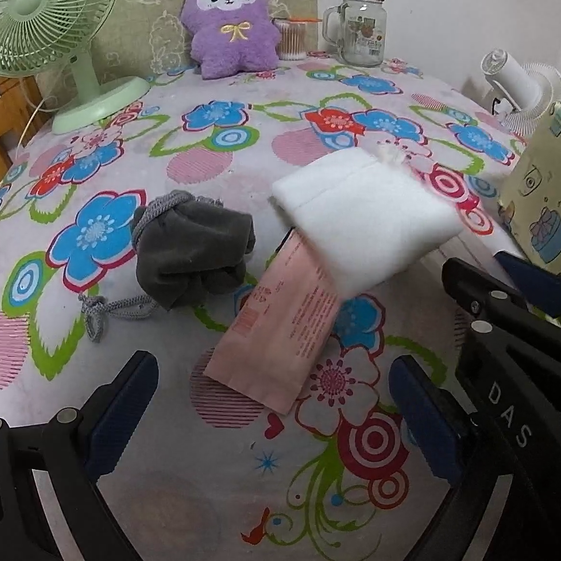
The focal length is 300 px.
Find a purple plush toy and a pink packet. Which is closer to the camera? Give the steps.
Purple plush toy: pixel (227, 17), depth ~ 30.8 cm
Pink packet: pixel (265, 357), depth ~ 11.7 cm
Comparison: 11.7 < 30.8
Closer to the camera: pink packet
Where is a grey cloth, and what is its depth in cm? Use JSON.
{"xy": [192, 248], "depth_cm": 12.2}
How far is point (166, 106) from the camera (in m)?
0.312
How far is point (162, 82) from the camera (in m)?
0.394
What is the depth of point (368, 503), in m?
0.084
